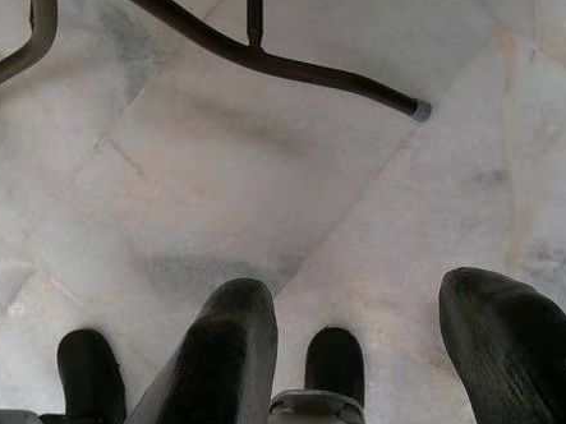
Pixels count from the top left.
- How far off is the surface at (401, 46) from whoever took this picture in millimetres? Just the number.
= 693
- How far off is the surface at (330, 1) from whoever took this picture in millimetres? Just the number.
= 712
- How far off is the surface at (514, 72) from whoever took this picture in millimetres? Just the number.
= 671
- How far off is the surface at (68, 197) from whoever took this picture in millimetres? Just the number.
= 708
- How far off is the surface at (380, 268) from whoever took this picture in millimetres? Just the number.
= 645
